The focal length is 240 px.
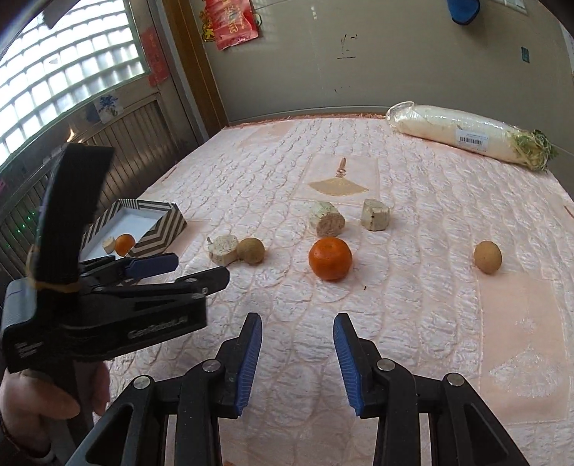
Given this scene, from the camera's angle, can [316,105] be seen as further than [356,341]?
Yes

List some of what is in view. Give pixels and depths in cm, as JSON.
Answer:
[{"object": "mandarin", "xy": [330, 258], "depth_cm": 17.3}, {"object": "cut root chunks", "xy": [327, 218], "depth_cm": 20.9}, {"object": "radish", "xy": [469, 137], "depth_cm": 28.1}]

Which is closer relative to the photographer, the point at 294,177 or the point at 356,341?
the point at 356,341

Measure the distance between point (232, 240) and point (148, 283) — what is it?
116mm

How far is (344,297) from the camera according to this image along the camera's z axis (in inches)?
6.75

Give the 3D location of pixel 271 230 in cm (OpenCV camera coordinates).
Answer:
(-1.7, -0.2, 25.1)

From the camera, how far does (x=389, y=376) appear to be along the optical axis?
65 millimetres

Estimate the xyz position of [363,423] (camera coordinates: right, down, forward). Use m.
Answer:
(0.045, 0.110, 0.100)

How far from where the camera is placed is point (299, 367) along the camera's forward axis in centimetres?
13.8

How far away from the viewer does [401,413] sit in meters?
0.048

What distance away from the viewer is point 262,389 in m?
0.130

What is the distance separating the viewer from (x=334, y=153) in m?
0.367

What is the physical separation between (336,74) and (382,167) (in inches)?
18.64

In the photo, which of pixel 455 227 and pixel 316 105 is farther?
pixel 316 105

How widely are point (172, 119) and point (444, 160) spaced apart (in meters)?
0.749

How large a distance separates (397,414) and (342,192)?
251 millimetres

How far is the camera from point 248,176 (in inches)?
14.22

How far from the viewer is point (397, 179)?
27.6 cm
